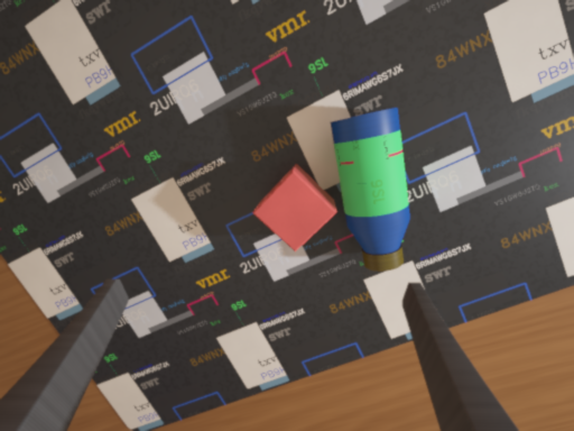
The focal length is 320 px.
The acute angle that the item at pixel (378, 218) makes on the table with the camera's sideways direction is 78°.
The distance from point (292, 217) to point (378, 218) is 0.06 m.
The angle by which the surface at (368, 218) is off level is 24°.
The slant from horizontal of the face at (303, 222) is 0°.
